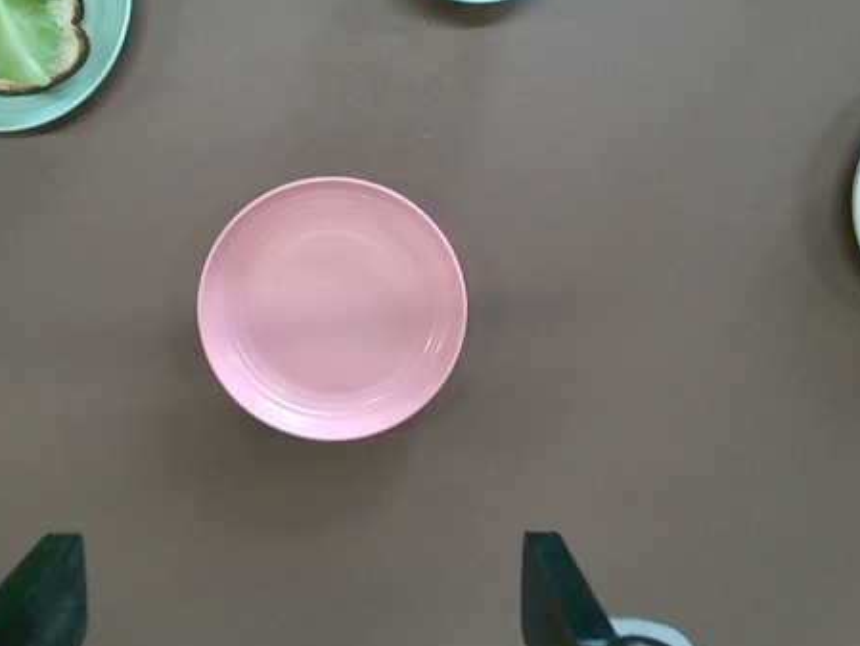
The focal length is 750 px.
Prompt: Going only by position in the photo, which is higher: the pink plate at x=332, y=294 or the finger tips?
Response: The pink plate at x=332, y=294 is higher in the photo.

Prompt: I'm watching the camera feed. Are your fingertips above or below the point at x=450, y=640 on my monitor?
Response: The fingertips appear above the point at x=450, y=640 in the 2D image.

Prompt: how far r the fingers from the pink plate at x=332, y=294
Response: Something like 40.6 centimeters.

